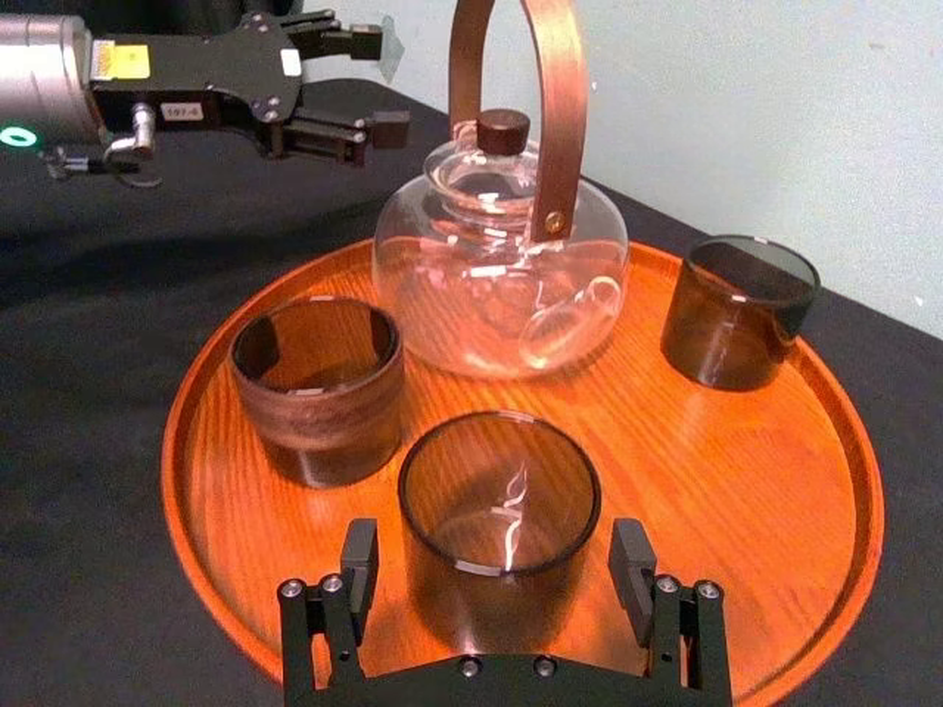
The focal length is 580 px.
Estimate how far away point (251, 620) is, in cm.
20.7
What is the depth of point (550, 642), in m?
0.205
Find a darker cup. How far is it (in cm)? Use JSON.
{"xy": [722, 338], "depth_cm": 29.3}
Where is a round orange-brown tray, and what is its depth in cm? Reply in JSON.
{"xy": [752, 489], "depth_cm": 25.8}
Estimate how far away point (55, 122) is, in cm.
26.8
